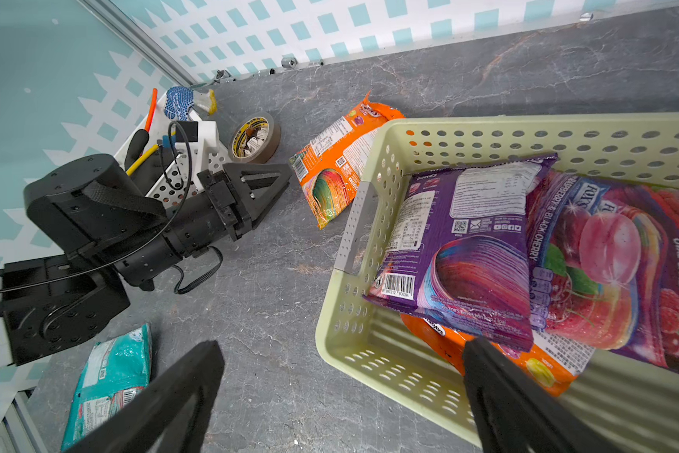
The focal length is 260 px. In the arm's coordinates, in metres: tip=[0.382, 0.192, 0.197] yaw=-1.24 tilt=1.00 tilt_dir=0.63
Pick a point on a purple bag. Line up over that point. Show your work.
Purple bag: pixel (454, 273)
Spot straight below the gripper: (423, 359)
Gap right in the picture ≈ 0.041 m
Gap up in the picture ≈ 0.055 m
Picture right, in the arm's axes = (cos(yaw), sin(yaw)) = (cos(-1.24), sin(-1.24)) = (0.325, -0.946)
Picture up, in the arm's axes = (-sin(yaw), cos(yaw)) = (0.946, 0.325)
Move = gap right · picture right + gap up · picture up = 0.041 · (0.325, -0.946) + 0.055 · (0.946, 0.325) = (0.065, -0.021) m
Target = tip + move = (0.382, 0.192) + (0.065, -0.021) = (0.447, 0.171) m
Length of the move = √(0.065² + (-0.021)²) = 0.068 m
Lined up before moving (within 0.02 m)? 0.068 ≥ 0.02, so no
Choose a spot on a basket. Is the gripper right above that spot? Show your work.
Basket: pixel (649, 408)
Spot straight below the gripper: (423, 359)
Gap right in the picture ≈ 0.147 m
Gap up in the picture ≈ -0.026 m
Picture right, in the arm's axes = (cos(yaw), sin(yaw)) = (cos(-1.24), sin(-1.24)) = (0.325, -0.946)
Picture up, in the arm's axes = (-sin(yaw), cos(yaw)) = (0.946, 0.325)
Move = gap right · picture right + gap up · picture up = 0.147 · (0.325, -0.946) + (-0.026) · (0.946, 0.325) = (0.023, -0.148) m
Target = tip + move = (0.382, 0.192) + (0.023, -0.148) = (0.405, 0.044) m
Length of the move = √(0.023² + (-0.148)²) = 0.150 m
Lined up (within 0.02 m)? 0.150 ≥ 0.02, so no
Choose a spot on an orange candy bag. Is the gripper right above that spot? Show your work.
Orange candy bag: pixel (554, 363)
Spot straight below the gripper: (423, 359)
Gap right in the picture ≈ 0.096 m
Gap up in the picture ≈ -0.001 m
Picture right, in the arm's axes = (cos(yaw), sin(yaw)) = (cos(-1.24), sin(-1.24)) = (0.325, -0.946)
Picture up, in the arm's axes = (-sin(yaw), cos(yaw)) = (0.946, 0.325)
Move = gap right · picture right + gap up · picture up = 0.096 · (0.325, -0.946) + (-0.001) · (0.946, 0.325) = (0.030, -0.091) m
Target = tip + move = (0.382, 0.192) + (0.030, -0.091) = (0.412, 0.101) m
Length of the move = √(0.030² + (-0.091)²) = 0.096 m
Lined up (within 0.02 m)? 0.096 ≥ 0.02, so no
